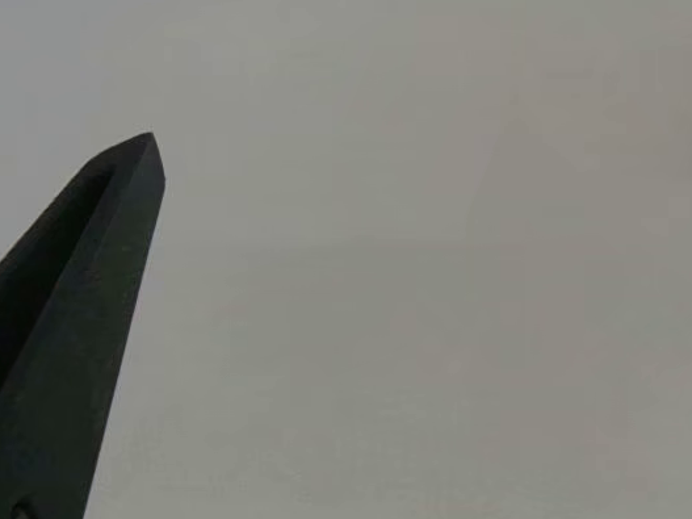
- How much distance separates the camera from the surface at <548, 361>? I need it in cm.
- It's about 21.3 centimetres away.
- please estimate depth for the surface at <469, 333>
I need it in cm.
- It's roughly 22.2 centimetres from the lens.
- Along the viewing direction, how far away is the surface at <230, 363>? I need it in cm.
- Somewhere near 22.2 centimetres.
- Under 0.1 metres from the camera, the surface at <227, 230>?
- no
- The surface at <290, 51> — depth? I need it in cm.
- Estimated at 32.1 centimetres.
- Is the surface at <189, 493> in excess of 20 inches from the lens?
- no
